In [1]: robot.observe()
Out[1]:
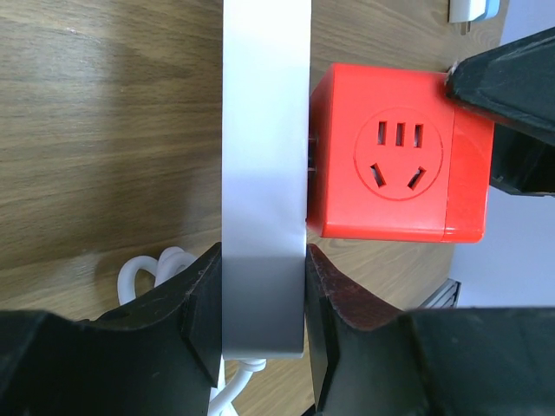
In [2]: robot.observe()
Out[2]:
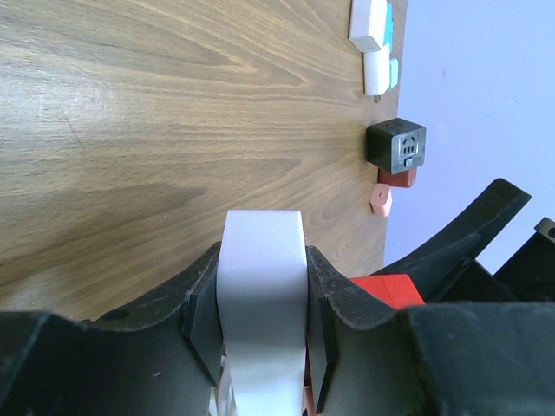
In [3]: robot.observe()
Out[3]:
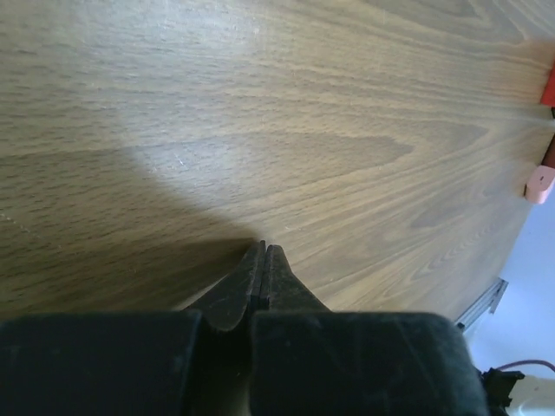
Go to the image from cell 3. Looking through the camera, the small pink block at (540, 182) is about fifty centimetres away.
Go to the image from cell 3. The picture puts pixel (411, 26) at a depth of sixteen centimetres.
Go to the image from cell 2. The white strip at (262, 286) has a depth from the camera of eleven centimetres.
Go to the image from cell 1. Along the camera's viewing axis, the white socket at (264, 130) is twelve centimetres out.
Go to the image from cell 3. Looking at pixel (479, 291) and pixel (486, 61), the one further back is pixel (479, 291).
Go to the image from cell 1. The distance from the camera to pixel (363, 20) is twenty-six centimetres.
